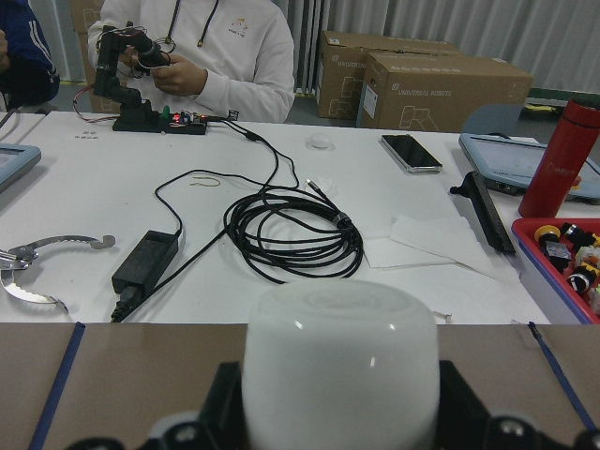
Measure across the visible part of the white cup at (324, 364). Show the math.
True size ≈ 5.7 cm
Opposite edges: (243, 364), (438, 364)
Apparent size = 438 − 243 = 195 px
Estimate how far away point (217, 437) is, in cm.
11.4
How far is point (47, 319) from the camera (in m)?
0.53
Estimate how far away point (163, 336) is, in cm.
43.3
